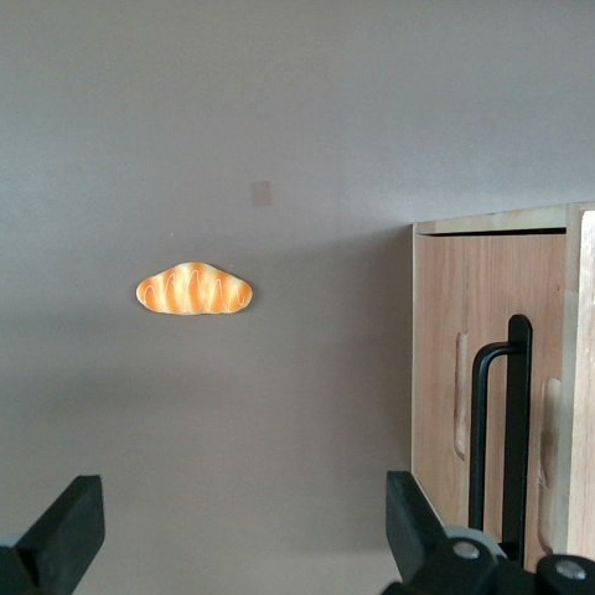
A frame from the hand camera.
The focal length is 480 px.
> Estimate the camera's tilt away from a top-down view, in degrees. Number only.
7
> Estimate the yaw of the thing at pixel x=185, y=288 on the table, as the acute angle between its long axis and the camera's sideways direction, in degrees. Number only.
1
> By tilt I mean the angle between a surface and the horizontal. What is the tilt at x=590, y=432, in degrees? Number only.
1
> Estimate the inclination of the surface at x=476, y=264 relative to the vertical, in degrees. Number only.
0
